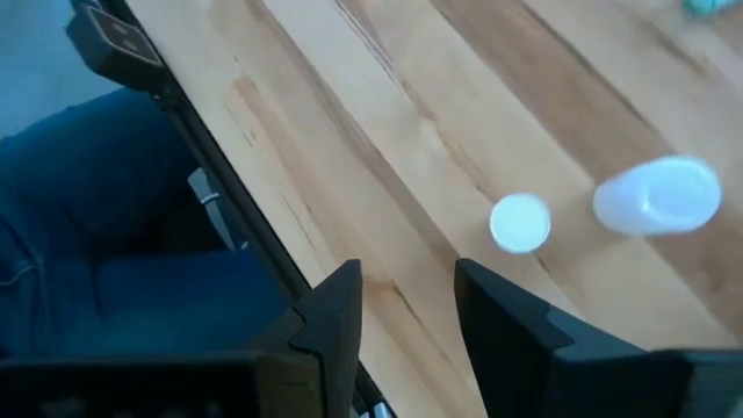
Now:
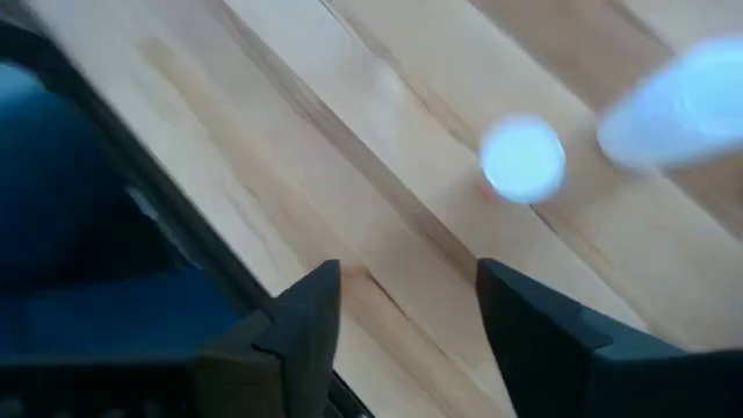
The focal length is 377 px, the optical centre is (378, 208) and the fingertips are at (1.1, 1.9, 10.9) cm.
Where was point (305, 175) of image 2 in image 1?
[354, 202]
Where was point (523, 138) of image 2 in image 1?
[519, 207]
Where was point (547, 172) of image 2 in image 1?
[536, 234]
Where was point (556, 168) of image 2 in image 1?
[543, 232]
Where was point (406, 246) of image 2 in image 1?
[428, 269]
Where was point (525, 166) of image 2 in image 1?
[519, 227]
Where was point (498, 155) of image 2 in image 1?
[500, 216]
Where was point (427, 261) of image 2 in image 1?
[443, 283]
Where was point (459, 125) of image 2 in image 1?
[484, 182]
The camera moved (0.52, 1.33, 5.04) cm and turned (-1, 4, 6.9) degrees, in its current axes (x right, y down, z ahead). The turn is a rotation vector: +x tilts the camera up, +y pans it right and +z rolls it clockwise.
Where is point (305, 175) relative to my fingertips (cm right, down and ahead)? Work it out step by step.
In image 1: (354, 202)
Lens distortion: small
Corrected for the turn = (354, 202) rotated by (1, -4, -6.9) degrees = (327, 200)
Parallax in y = 200 - 175 = 25 px
Pixels from centre = 200 - 208 = -8 px
Depth = (focal length × move down - pixels from centre × move ahead) / parallax = (377 × 1.33 - (-8) × 5.04) / 25 = (501.41 - (-40.32)) / 25 = 541.73 / 25 = 21.7 cm
Right of the camera = (x - centre x) × depth / focal length = (305 - 378) × 21.7 / 377 = -4.2 cm
Down from the camera = (y - centre y) × depth / focal length = (175 - 208) × 21.7 / 377 = -1.9 cm
From the fingertips = (right, down, depth) - fingertips = (-4.2, -1.9, 21.7) - (1.1, 1.9, 10.9) = (-5.3, -3.8, 10.8) cm
Between the fingers? no
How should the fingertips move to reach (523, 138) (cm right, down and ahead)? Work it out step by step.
In image 1: (519, 207)
Lens distortion: small
Corrected for the turn = (519, 207) rotated by (1, -4, -6.9) degrees = (488, 186)
Parallax in y = 186 - 138 = 48 px
Pixels from centre = 186 - 208 = -22 px
Depth = (focal length × move down - pixels from centre × move ahead) / parallax = (377 × 1.33 - (-22) × 5.04) / 48 = (501.41 - (-110.88)) / 48 = 612.29 / 48 = 12.8 cm
Right of the camera = (x - centre x) × depth / focal length = (523 - 378) × 12.8 / 377 = 4.9 cm
Down from the camera = (y - centre y) × depth / focal length = (138 - 208) × 12.8 / 377 = -2.4 cm
From the fingertips = (right, down, depth) - fingertips = (4.9, -2.4, 12.8) - (1.1, 1.9, 10.9) = (3.8, -4.3, 1.9) cm
Between the fingers? no
